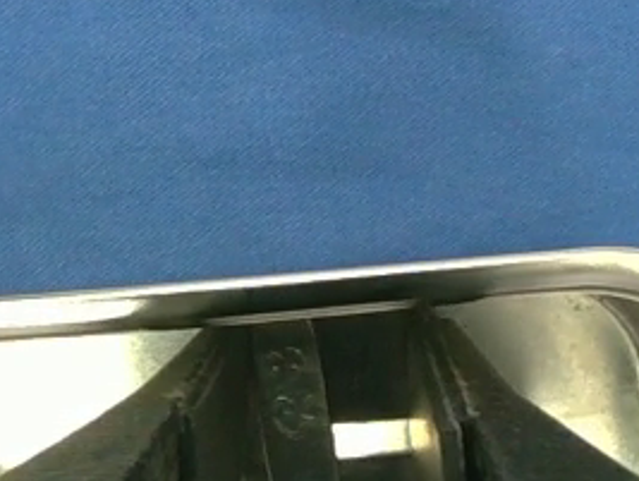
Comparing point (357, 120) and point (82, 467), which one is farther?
point (357, 120)

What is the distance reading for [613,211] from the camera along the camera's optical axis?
14.9 centimetres

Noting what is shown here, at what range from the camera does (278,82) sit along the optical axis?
0.486 feet

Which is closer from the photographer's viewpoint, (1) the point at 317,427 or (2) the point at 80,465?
(2) the point at 80,465

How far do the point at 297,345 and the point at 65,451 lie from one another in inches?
2.27

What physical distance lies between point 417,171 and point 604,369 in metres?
0.04

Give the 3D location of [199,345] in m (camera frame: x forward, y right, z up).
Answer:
(0.128, -0.016, -0.014)

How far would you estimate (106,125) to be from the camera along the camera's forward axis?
0.15m

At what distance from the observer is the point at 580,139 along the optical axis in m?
0.15

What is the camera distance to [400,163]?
149 millimetres

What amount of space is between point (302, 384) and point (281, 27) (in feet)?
0.18

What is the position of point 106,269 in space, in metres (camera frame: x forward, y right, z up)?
(0.152, -0.034, -0.004)

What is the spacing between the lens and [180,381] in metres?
0.11

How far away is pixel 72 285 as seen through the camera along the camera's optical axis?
152 mm

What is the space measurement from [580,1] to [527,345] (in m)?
0.06

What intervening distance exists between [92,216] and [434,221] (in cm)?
5.4

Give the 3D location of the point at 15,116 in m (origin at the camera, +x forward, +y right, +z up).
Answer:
(0.150, -0.047, 0.020)

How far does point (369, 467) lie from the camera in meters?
0.15

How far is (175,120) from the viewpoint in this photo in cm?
14.9
